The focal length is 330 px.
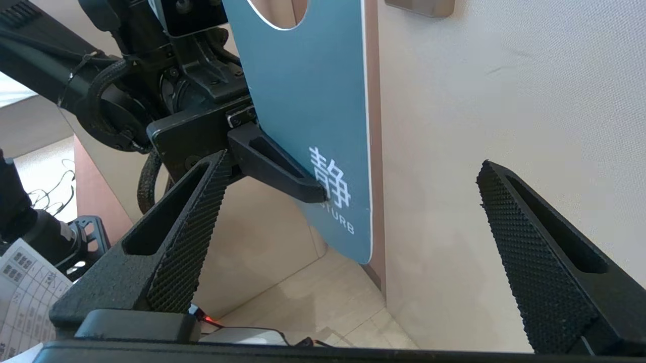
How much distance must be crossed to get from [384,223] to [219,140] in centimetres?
54.8

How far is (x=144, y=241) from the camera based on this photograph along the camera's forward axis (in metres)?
0.081

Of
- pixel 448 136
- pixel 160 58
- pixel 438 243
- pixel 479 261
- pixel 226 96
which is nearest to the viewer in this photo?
pixel 226 96

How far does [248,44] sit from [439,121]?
266 millimetres

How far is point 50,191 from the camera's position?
60.93 inches

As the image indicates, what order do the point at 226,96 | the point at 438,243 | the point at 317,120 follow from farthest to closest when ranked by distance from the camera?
the point at 438,243 → the point at 226,96 → the point at 317,120

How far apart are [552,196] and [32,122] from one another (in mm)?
2339

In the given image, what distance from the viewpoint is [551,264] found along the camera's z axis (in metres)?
0.078

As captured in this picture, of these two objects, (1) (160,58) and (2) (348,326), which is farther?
(2) (348,326)

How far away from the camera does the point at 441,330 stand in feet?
2.212

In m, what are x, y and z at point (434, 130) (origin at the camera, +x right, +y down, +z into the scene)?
(0.125, -0.060, 0.376)

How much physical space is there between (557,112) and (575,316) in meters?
0.227

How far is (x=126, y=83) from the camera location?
243 millimetres

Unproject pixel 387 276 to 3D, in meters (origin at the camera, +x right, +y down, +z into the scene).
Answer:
(0.151, 0.229, 0.805)

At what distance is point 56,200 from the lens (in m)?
1.487

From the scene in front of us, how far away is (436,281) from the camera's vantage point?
584 mm

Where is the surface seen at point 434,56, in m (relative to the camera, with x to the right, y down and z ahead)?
(0.106, -0.124, 0.319)

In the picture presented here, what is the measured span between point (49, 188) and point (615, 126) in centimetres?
203.6

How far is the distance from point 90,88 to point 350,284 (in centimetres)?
87.2

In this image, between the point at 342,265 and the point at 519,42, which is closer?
the point at 519,42

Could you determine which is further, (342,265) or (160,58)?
(342,265)

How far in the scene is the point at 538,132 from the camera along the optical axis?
0.265 m

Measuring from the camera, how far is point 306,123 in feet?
0.447
